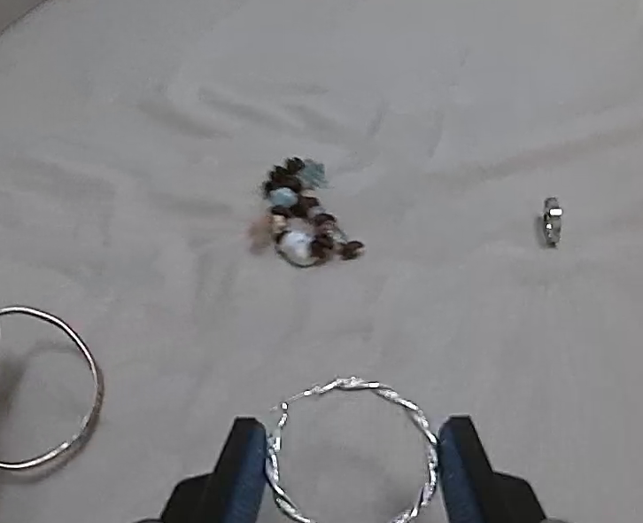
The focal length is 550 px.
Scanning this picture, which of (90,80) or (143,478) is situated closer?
(143,478)

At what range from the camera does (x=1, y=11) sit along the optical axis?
1236 mm

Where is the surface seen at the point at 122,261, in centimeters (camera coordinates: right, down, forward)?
(-10.4, -0.1, 27.3)

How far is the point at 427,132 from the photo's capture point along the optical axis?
29.4 cm

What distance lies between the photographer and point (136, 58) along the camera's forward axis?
0.465 m

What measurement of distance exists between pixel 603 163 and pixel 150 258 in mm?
240

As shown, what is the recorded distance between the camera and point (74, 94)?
1.457 feet

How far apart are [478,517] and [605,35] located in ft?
1.278

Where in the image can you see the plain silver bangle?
[30,387]

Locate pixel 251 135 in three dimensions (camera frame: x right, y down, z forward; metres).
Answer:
(-0.043, -0.077, 0.325)

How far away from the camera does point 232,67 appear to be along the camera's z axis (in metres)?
0.397

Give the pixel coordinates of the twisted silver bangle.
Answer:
(354, 463)

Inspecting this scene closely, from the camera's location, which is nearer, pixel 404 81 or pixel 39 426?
pixel 39 426

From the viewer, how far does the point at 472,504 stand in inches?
3.47

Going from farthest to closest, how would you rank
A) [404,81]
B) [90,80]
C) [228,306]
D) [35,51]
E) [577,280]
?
[35,51], [90,80], [404,81], [228,306], [577,280]

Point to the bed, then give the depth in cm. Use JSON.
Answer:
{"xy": [451, 65], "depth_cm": 34.2}

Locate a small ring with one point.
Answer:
[553,222]

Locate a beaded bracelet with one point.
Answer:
(307, 217)

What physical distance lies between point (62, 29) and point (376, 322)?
64.9 cm

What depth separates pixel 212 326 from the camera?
23.2 centimetres

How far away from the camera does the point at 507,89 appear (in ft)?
1.029

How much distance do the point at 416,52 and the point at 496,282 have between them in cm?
21.3
